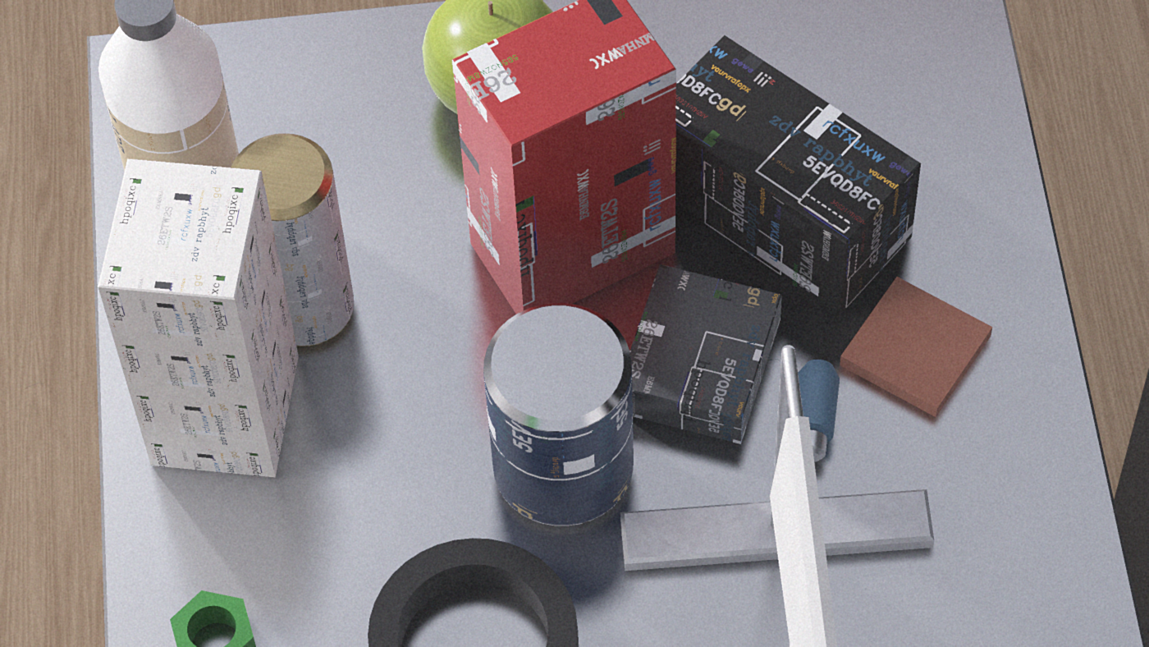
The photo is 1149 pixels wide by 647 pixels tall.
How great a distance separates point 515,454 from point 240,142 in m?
0.296

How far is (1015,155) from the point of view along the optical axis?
1746 millimetres

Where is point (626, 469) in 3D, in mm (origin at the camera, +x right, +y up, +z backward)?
(27, -75, -1621)

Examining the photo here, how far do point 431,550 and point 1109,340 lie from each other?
108.5 cm

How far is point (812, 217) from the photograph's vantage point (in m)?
1.640

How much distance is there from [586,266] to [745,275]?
93 millimetres

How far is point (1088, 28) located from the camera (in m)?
2.715

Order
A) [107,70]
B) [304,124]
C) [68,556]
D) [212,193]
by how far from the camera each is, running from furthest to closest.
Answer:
[68,556] → [304,124] → [107,70] → [212,193]

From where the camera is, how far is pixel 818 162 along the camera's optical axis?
1658 millimetres

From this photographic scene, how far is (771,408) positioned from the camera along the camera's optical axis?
1668mm

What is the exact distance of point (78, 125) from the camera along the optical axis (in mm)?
2689

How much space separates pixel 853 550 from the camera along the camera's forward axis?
5.305 ft

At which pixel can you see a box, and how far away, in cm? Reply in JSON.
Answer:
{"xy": [789, 176], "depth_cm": 165.4}

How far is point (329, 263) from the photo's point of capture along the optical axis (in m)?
1.634

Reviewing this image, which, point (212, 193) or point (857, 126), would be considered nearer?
point (212, 193)

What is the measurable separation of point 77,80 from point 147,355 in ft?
3.936

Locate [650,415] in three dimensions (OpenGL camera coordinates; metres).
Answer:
(0.040, -0.048, -1.659)

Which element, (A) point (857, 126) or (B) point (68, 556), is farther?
(B) point (68, 556)
